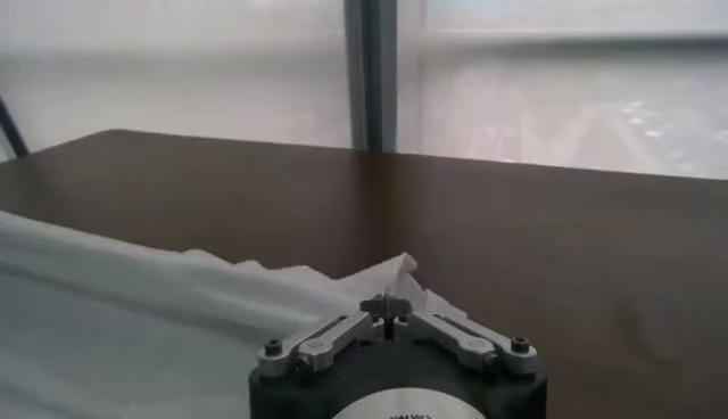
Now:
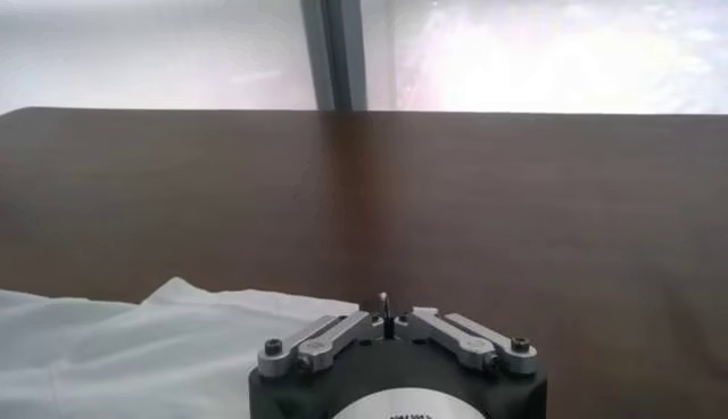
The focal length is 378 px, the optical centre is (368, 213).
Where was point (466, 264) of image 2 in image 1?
[464, 281]
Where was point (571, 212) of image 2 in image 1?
[558, 249]
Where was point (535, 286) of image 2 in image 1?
[517, 301]
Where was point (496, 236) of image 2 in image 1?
[492, 262]
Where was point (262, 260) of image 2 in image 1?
[299, 262]
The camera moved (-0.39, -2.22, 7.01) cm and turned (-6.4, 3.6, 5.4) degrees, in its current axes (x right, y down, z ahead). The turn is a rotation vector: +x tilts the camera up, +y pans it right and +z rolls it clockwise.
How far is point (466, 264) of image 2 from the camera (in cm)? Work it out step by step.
Same point in image 1: (464, 281)
Lens distortion: small
Without the rotation = (464, 281) rotated by (6.4, -3.6, -5.4) degrees = (442, 230)
Shift in y = 230 − 264 = -34 px
Pixels from centre = 230 − 213 = 17 px
Depth = (focal length × move down − pixels from centre × move ahead) / shift = (378 × (-2.22) − 17 × 7.01) / (-34) = (-839.16 − 119.17) / (-34) = -958.33 / (-34) = 28.2 cm
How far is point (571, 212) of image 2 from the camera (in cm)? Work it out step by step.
Same point in image 1: (558, 249)
Lens distortion: small
Without the rotation = (558, 249) rotated by (6.4, -3.6, -5.4) degrees = (529, 190)
Shift in x = 529 − 571 = -42 px
Pixels from centre = 529 − 368 = 161 px
Depth = (focal length × move right − pixels from centre × move ahead) / shift = (378 × (-0.39) − 161 × 7.01) / (-42) = (-147.42 − 1128.61) / (-42) = -1276.03 / (-42) = 30.4 cm
